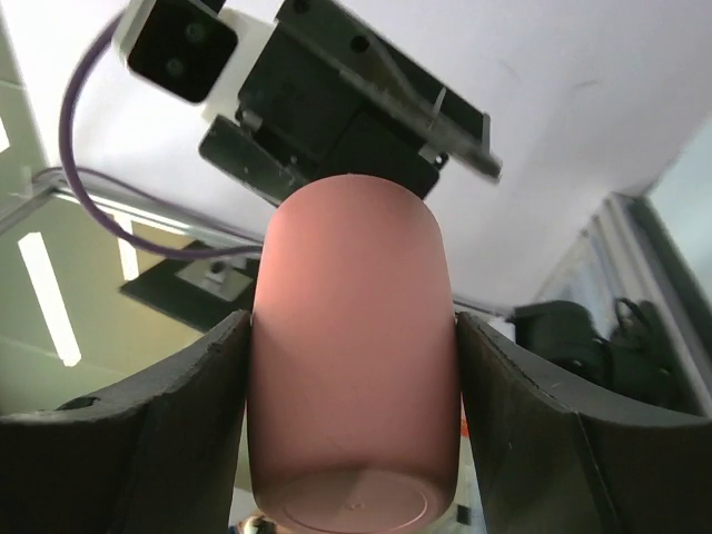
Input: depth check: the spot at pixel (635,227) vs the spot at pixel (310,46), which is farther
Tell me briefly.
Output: the spot at pixel (635,227)
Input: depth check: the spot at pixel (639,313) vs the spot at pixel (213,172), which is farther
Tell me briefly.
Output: the spot at pixel (213,172)
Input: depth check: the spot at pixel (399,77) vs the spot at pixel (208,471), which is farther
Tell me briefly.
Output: the spot at pixel (399,77)
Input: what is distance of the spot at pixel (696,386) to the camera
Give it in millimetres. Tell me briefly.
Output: Approximately 374 mm.
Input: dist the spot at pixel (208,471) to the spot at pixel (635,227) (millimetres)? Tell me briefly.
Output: approx 601 mm
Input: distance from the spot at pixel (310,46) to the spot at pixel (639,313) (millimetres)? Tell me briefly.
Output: approx 422 mm
